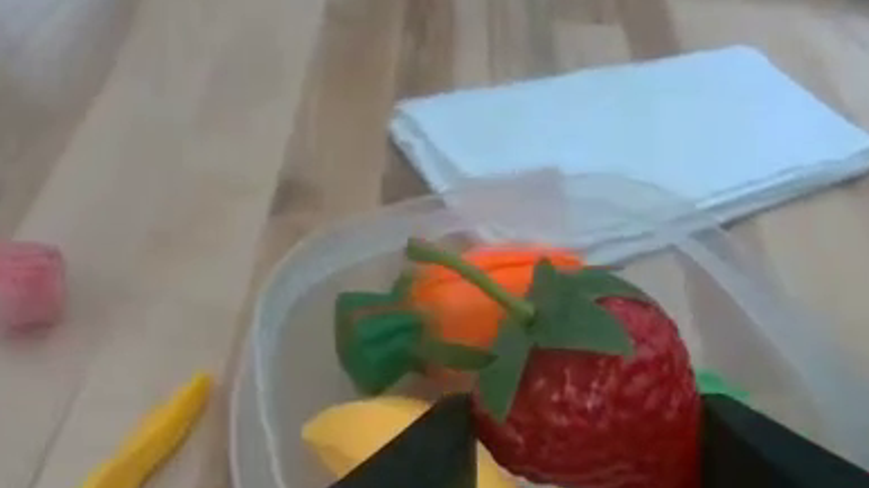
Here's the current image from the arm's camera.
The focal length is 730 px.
Along the approach direction, how far is the banana past the fingertips? Answer: 7.8 centimetres.
Sideways move to line up with the banana, please. Answer: Left by 5.5 centimetres.
my fingertips and the strawberry at pixel (588, 401), less than 3 centimetres apart? Answer: Yep.
